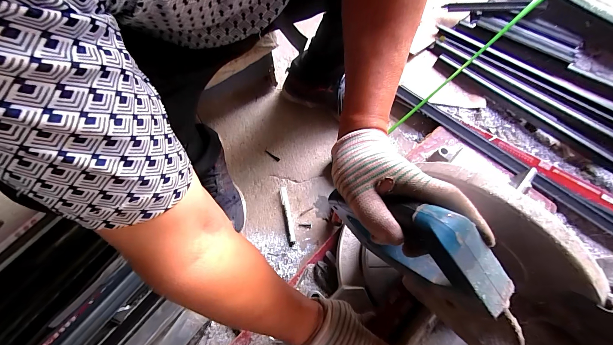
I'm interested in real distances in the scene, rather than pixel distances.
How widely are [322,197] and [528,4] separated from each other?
0.755 metres

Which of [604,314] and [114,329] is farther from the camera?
[114,329]

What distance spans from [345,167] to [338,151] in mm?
28

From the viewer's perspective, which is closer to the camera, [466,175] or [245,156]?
[466,175]

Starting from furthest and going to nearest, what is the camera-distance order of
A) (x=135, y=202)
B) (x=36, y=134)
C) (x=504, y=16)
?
1. (x=504, y=16)
2. (x=135, y=202)
3. (x=36, y=134)

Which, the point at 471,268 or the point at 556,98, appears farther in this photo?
the point at 556,98

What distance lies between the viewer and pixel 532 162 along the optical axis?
65.9 cm

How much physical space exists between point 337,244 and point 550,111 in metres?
0.658

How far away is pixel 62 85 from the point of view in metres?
0.137

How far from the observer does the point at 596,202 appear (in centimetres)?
61.3

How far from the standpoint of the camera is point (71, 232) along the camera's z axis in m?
0.609

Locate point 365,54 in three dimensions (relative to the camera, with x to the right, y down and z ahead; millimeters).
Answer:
(65, -128, 300)

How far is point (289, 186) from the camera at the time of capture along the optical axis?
2.230ft

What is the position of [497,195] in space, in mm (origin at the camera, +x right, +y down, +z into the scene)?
(190, 23, 274)

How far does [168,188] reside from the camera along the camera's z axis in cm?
19.6

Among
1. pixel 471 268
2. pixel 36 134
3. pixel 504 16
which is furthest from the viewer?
pixel 504 16

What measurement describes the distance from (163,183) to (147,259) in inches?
2.72

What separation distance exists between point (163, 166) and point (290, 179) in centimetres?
49.9

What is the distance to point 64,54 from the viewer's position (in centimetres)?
13.4

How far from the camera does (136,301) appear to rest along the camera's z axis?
0.543 metres

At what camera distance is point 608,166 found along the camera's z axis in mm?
629

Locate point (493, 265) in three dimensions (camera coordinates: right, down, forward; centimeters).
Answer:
(16.1, 8.0, 23.7)

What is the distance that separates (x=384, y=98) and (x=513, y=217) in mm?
177
